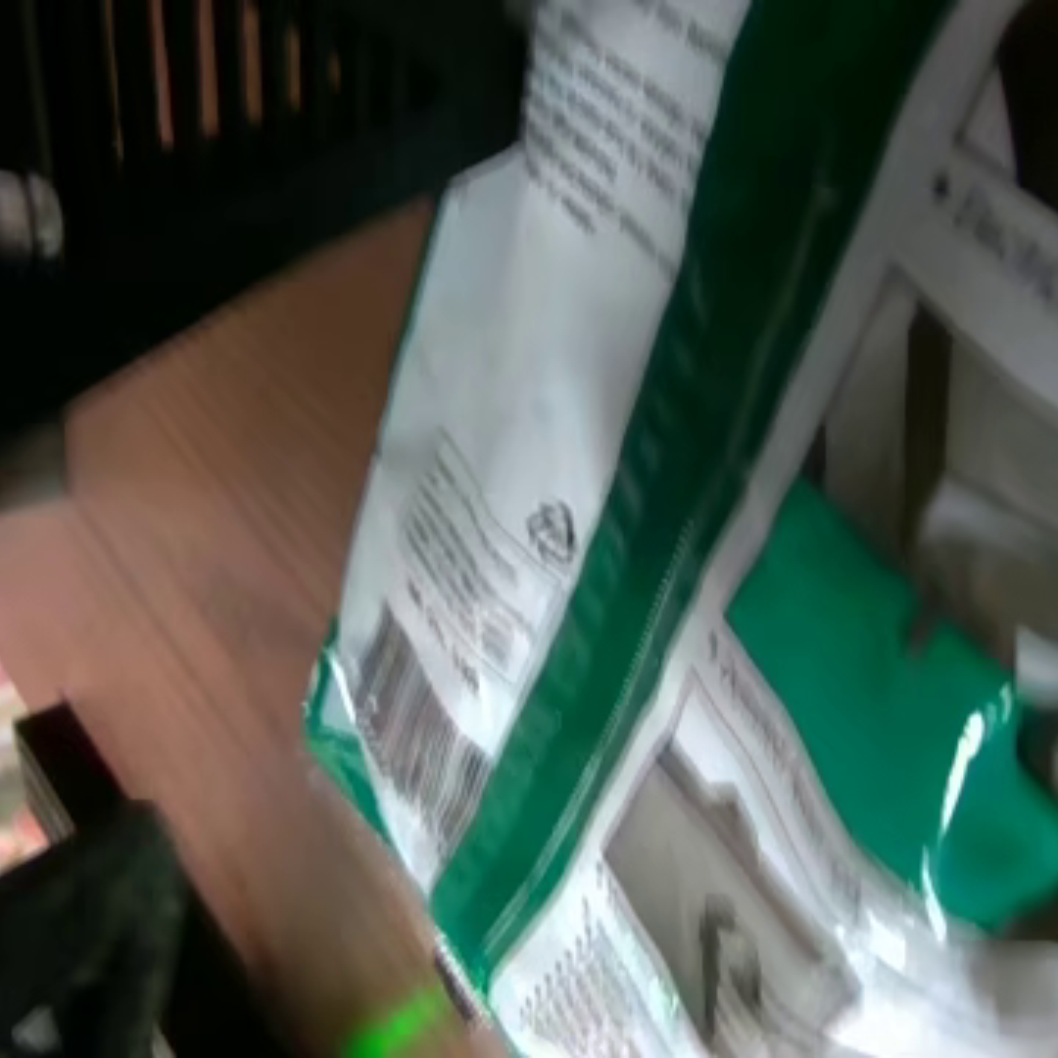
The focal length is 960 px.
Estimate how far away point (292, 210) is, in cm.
9.8
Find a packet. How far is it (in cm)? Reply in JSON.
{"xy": [874, 539], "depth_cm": 9.4}
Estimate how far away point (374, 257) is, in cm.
15.3
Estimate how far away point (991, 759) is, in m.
0.09
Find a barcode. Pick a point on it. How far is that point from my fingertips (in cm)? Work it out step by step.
Where the fingertips would meet: pixel (612, 875), depth ≈ 9.5 cm
Barcode: pixel (430, 759), depth ≈ 15.0 cm
Forward = object depth − fingertip depth = 15.0 − 9.5 = 5.5 cm
Right of the fingertips ≈ -2.9 cm
Down from the fingertips ≈ 0.2 cm
Distance = √(forward² + right² + down²) = √(5.5² + (-2.9)² + 0.2²) = 6.2 cm
